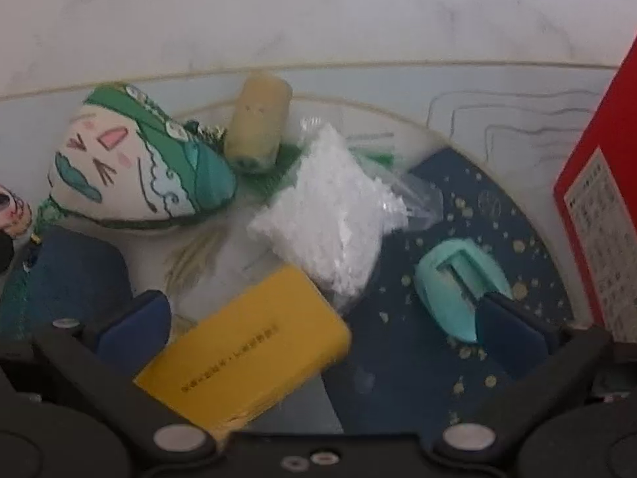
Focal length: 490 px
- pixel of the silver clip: Not in frame
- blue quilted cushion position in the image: Not in this picture
- beige roll in frame: Yes
- painted pouch pixel: [133, 165]
- teal clip pixel: [451, 283]
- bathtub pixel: No bathtub in this image
- white packet in view: Yes
